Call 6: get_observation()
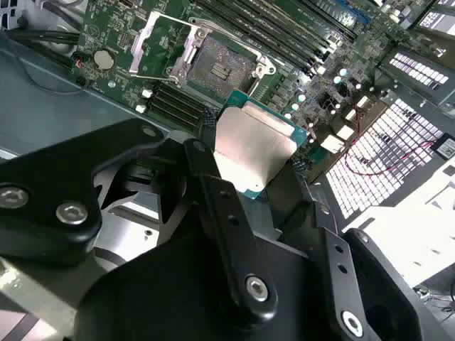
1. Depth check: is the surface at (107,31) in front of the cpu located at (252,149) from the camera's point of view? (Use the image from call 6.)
No.
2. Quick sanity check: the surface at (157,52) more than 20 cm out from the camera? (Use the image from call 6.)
Yes.
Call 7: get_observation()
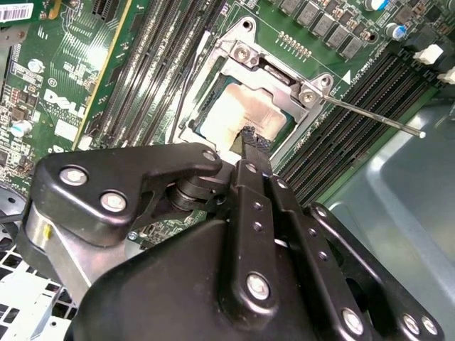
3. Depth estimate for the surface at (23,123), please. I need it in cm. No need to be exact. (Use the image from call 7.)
18 cm.
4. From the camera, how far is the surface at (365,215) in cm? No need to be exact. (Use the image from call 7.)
18 cm.
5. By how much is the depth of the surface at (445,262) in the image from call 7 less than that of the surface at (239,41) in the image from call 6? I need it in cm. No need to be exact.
16 cm.
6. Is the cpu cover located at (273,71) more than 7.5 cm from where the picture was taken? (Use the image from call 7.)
Yes.
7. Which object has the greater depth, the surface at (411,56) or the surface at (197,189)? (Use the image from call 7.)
The surface at (411,56).
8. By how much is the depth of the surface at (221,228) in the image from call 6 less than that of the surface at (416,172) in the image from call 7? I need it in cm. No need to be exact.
9 cm.
